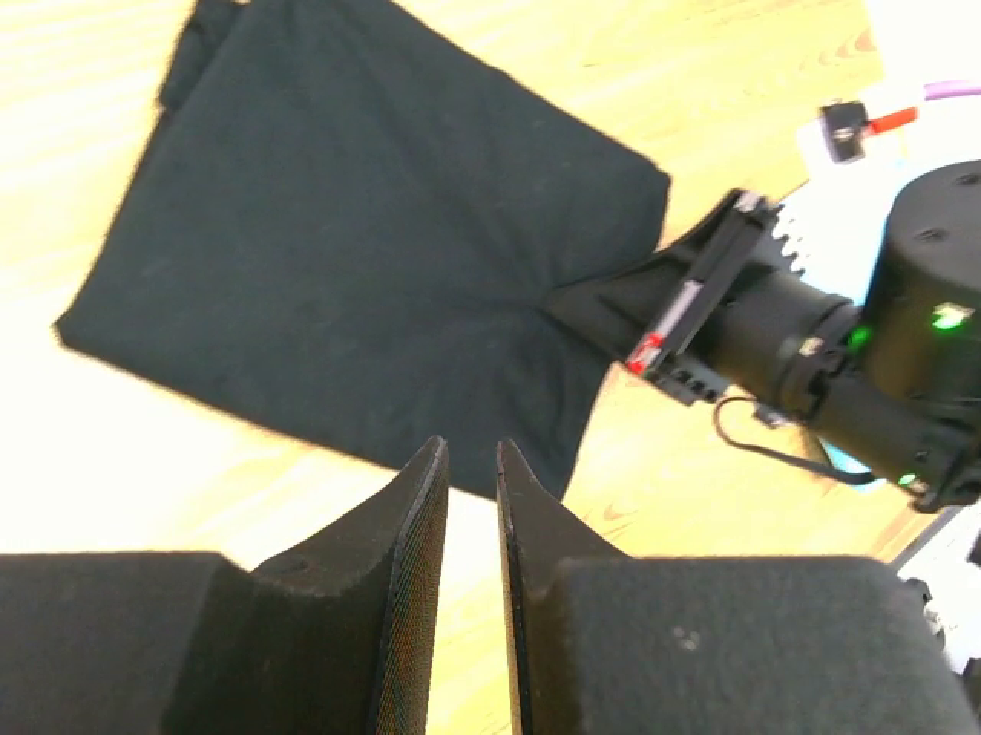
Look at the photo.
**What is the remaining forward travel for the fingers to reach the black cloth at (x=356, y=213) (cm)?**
Approximately 19.5cm

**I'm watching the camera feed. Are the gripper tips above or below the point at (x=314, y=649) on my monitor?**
Above

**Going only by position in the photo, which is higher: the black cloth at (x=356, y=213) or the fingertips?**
The black cloth at (x=356, y=213)

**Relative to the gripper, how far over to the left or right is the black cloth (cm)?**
Left by 6.9cm

